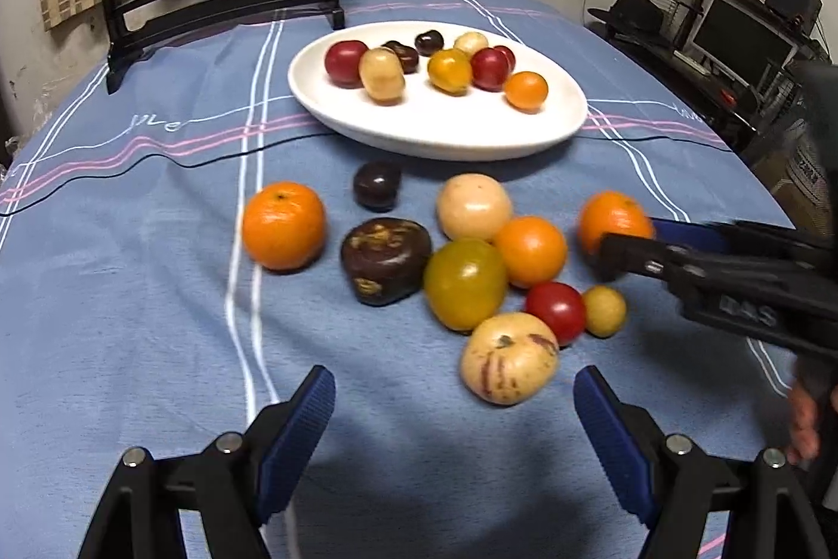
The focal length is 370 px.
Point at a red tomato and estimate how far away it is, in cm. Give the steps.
Location: (557, 305)
Edges: (535, 286), (582, 331)
Size in the image = √((582 − 535)² + (331 − 286)²) = 65 px
Real size ≈ 3.1 cm
Distance = focal length × real size ÷ size in the image = 370 × 3.1 ÷ 65 = 17.6 cm
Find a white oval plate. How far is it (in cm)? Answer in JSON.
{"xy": [431, 125], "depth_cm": 26.8}
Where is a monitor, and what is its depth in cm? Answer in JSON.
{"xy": [723, 44], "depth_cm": 94.5}
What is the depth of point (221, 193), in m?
0.207
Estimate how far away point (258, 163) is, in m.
0.227
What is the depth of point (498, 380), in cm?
13.7
